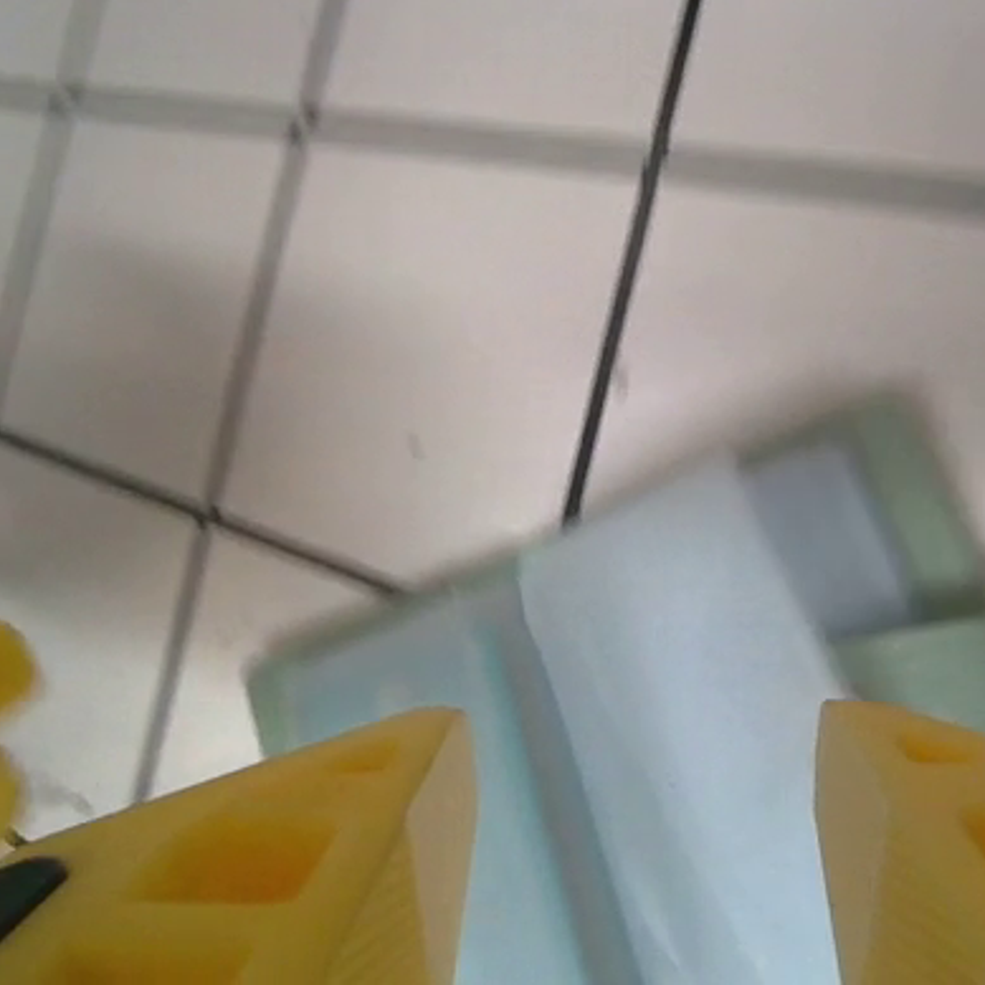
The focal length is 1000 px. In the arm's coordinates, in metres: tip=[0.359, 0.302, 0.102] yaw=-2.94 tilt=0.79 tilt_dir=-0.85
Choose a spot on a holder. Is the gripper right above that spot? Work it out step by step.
Holder: at (687, 606)
Going straight down, the gripper lands at: (875, 678)
Error right in the picture: about -0.034 m
Error up in the picture: about 0.012 m
Picture right, in the arm's axes = (cos(yaw), sin(yaw)) = (cos(-2.94), sin(-2.94)) = (-0.980, -0.200)
Picture up, in the arm's axes = (-sin(yaw), cos(yaw)) = (0.200, -0.980)
Move = error right * picture right + error up * picture up = -0.034 * (-0.980, -0.200) + 0.012 * (0.200, -0.980) = (0.036, -0.005) m
New position = tip + move = (0.359, 0.302) + (0.036, -0.005) = (0.395, 0.297) m
Distance to move = sqrt(0.036^2 + (-0.005)^2) = 0.036 m
Lined up (within 0.02 m)? 0.036 >= 0.02, so no
